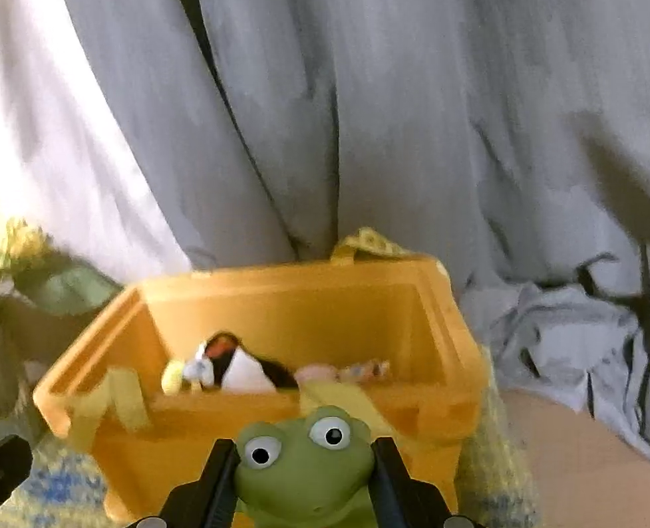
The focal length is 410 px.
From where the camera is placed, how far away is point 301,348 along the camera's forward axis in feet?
1.27

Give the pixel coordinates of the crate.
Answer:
[283, 411]

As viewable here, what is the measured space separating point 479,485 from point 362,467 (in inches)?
10.04

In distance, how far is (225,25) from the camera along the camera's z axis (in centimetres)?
28.8

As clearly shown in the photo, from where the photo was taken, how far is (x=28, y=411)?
0.33 meters

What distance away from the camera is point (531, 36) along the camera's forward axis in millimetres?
264

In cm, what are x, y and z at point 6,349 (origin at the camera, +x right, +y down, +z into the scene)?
(-30.7, 6.7, 30.3)

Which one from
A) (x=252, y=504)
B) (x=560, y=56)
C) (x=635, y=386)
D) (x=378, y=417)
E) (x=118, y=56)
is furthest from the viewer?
(x=635, y=386)

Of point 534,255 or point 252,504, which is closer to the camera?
point 252,504

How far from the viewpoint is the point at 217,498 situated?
8.0cm

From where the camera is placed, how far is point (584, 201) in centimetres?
32.4

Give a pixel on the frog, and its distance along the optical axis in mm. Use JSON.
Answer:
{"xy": [301, 476], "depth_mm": 91}

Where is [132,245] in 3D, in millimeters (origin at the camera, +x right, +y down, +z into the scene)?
(-212, -28, 422)

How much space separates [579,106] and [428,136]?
5.04 inches

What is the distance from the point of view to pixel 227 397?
0.21m

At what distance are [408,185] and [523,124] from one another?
0.401 feet

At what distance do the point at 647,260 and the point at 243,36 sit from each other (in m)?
0.41

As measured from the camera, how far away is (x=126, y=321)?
339 millimetres

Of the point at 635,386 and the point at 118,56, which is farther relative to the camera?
the point at 635,386
